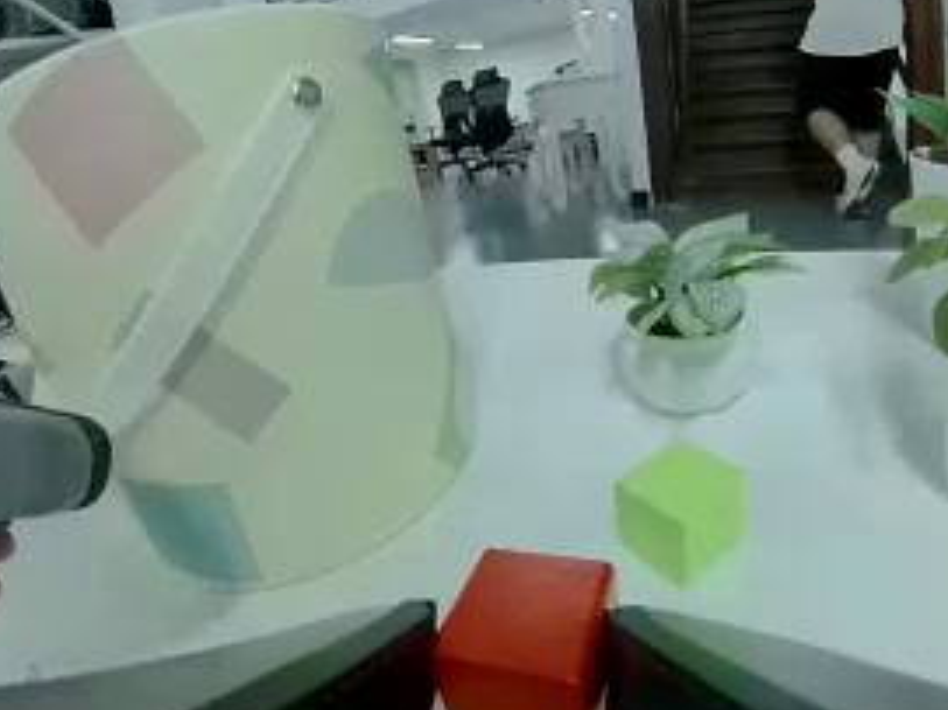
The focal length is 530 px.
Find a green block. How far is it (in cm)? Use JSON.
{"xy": [680, 512], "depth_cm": 14.3}
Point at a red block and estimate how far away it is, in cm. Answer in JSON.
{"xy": [529, 645], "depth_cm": 9.5}
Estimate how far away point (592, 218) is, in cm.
279.5
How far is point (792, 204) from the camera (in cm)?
238.0
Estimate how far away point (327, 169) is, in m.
0.149
